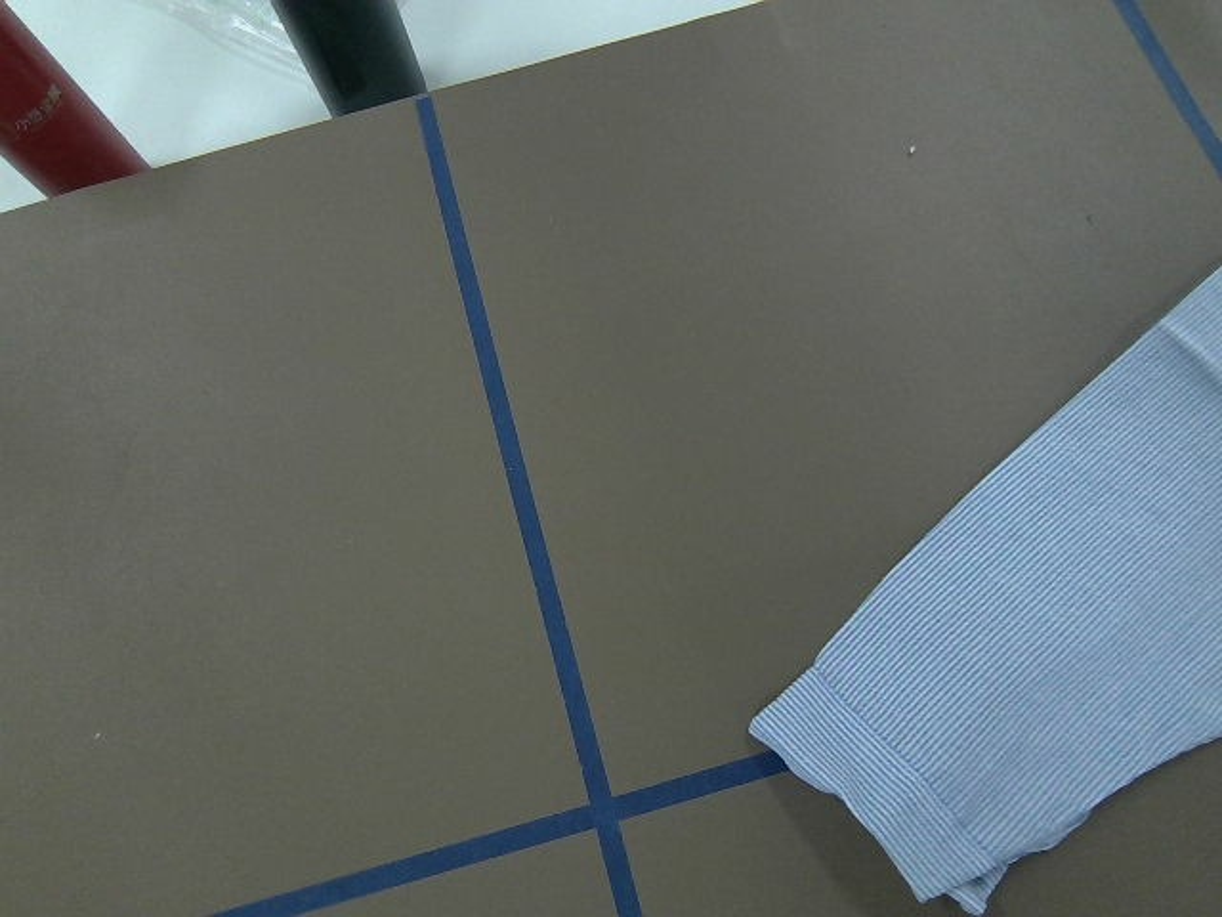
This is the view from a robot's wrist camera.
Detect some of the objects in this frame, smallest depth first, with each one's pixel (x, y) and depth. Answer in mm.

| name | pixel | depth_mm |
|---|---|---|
| light blue sock | [1054, 640] | 397 |
| dark red tube | [50, 128] | 526 |
| black tube | [358, 54] | 557 |

